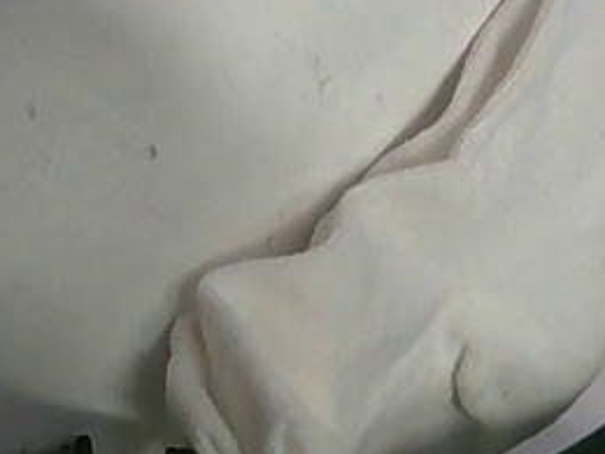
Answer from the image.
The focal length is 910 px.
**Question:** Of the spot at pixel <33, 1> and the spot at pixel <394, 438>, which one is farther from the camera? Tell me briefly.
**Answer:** The spot at pixel <394, 438> is further away.

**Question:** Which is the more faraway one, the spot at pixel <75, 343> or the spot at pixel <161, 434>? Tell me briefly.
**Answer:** The spot at pixel <161, 434> is the farther one.

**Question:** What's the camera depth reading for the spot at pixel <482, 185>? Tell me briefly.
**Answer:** Roughly 19.5 centimetres from the viewpoint.

